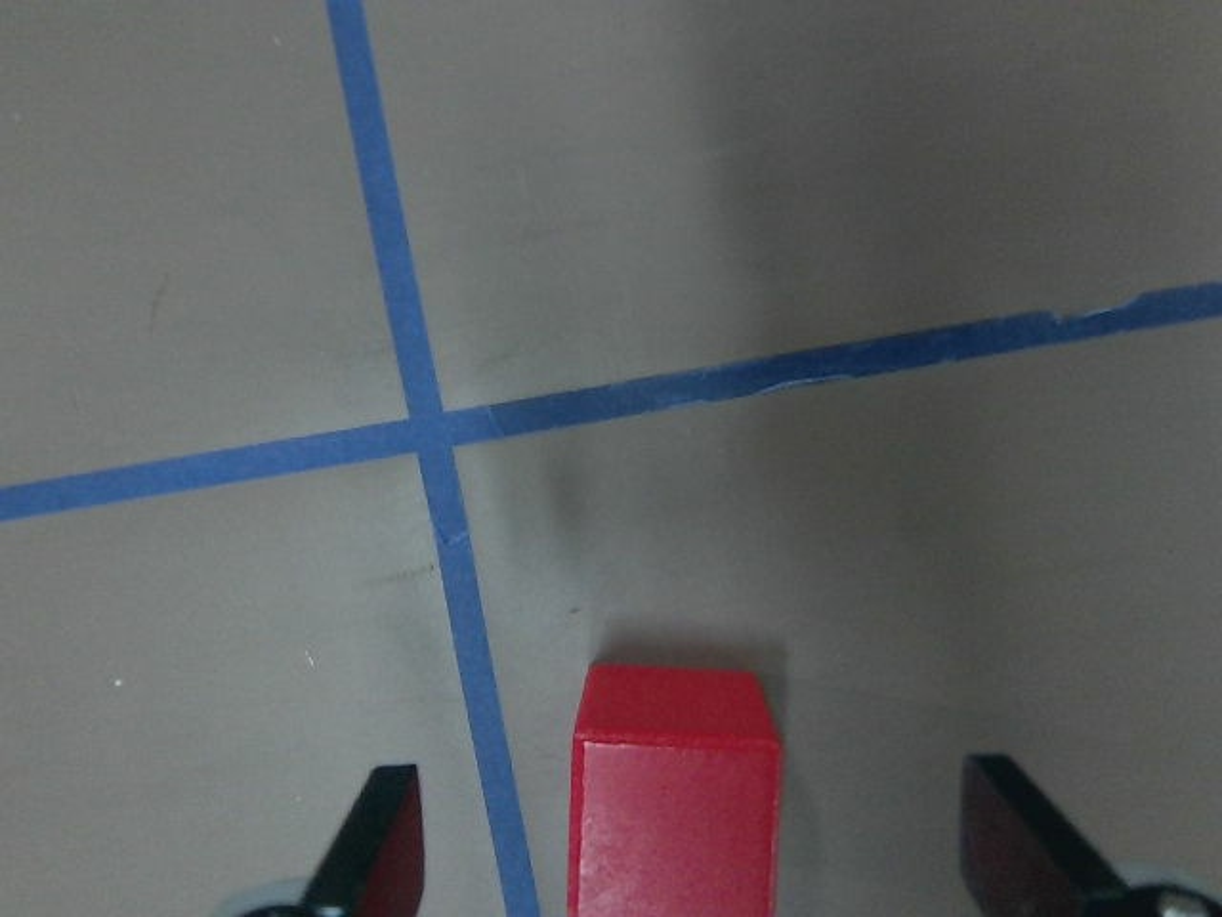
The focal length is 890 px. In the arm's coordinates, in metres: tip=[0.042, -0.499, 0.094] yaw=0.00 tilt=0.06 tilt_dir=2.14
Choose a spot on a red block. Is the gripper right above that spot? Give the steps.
Red block: pixel (676, 746)
Going straight down, the gripper lands at: (672, 641)
Offset right in the picture ≈ 0.000 m
Offset up in the picture ≈ -0.012 m
Picture right, in the arm's axes = (cos(yaw), sin(yaw)) = (cos(0.00), sin(0.00)) = (1.000, 0.000)
Picture up, in the arm's axes = (-sin(yaw), cos(yaw)) = (0.000, 1.000)
Move = offset right × picture right + offset up × picture up = 0.000 × (1.000, 0.000) + (-0.012) × (0.000, 1.000) = (0.000, -0.012) m
Target = tip + move = (0.042, -0.499) + (0.000, -0.012) = (0.042, -0.511) m
Length of the move = √(0.000² + (-0.012)²) = 0.012 m
Lined up (within 0.02 m)? 0.012 < 0.02, so yes
